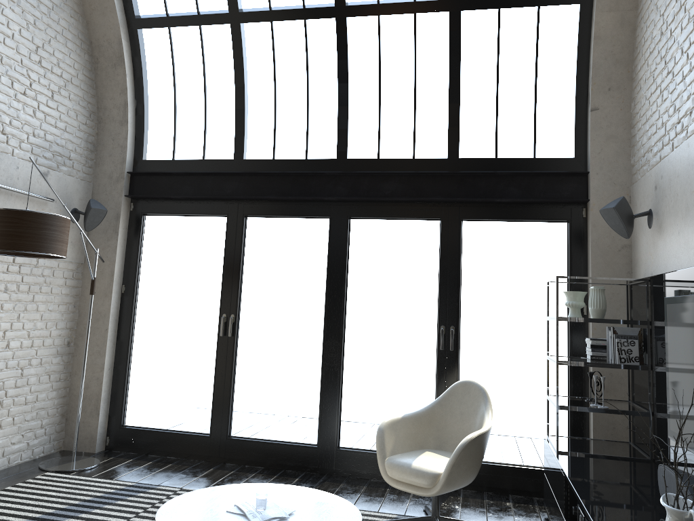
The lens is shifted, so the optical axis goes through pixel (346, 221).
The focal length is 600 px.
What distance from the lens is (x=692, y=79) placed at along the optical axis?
3499 mm

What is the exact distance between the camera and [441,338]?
5.07m

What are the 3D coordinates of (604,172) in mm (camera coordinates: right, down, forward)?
(2116, -400, 4921)

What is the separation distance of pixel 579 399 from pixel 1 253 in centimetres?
422

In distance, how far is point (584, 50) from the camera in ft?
16.6

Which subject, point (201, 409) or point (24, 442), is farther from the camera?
point (201, 409)

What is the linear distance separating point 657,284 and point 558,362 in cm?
80

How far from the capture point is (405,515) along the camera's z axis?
4.18 metres

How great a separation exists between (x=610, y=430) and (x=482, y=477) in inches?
42.1

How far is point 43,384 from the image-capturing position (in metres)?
5.28

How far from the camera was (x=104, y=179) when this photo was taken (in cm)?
589

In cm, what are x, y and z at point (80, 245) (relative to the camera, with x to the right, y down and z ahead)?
(-255, 23, 574)

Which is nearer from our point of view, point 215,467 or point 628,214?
point 628,214

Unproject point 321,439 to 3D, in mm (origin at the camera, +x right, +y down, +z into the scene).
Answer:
(-220, 1891, 5197)

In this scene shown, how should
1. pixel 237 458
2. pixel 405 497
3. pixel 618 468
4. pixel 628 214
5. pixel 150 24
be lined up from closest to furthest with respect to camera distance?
pixel 618 468, pixel 628 214, pixel 405 497, pixel 237 458, pixel 150 24

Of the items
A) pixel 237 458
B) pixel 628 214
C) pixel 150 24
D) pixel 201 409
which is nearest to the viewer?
pixel 628 214

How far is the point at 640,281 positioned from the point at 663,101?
1225 mm

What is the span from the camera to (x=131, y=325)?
5.74 meters

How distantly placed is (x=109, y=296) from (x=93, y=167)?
1289mm

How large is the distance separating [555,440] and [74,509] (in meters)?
3.32

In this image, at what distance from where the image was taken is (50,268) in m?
5.35

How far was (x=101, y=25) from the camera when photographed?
5.76m

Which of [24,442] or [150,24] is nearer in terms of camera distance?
[24,442]
